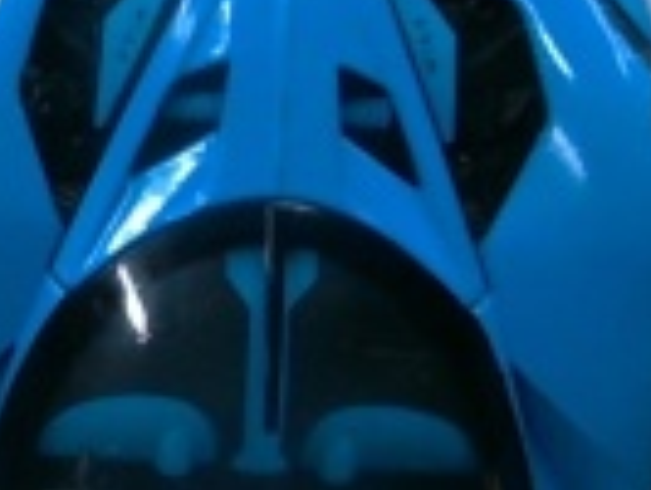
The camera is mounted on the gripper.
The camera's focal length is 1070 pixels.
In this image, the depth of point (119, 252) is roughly 70mm.
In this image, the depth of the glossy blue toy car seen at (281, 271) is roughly 71mm.
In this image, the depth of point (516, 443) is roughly 76mm.
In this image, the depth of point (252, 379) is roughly 73mm.
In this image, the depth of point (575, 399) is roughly 78mm.
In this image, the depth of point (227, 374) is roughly 72mm.
